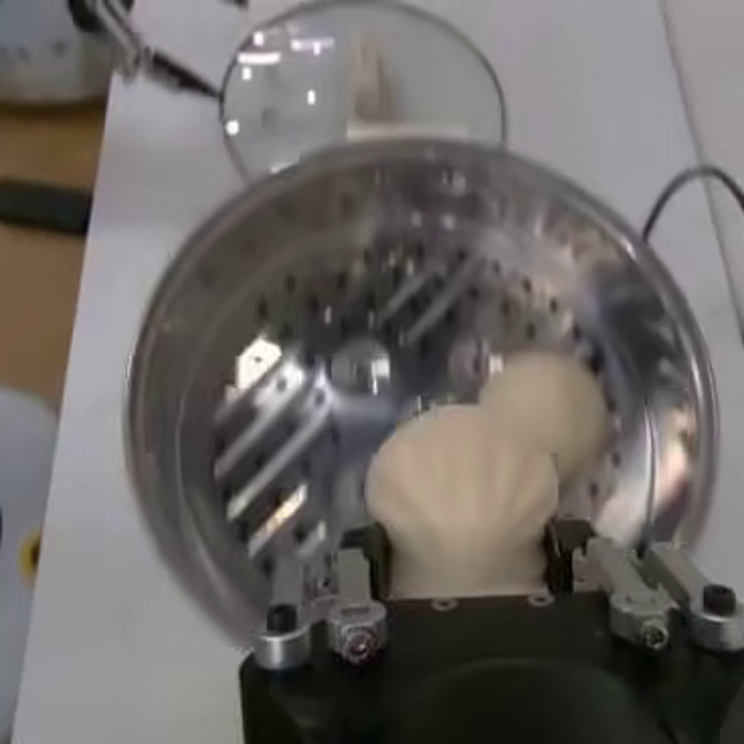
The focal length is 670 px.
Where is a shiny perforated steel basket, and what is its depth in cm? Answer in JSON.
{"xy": [409, 259], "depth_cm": 44.3}
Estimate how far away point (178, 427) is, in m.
0.377
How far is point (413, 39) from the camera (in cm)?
69.1
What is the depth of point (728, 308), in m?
0.633
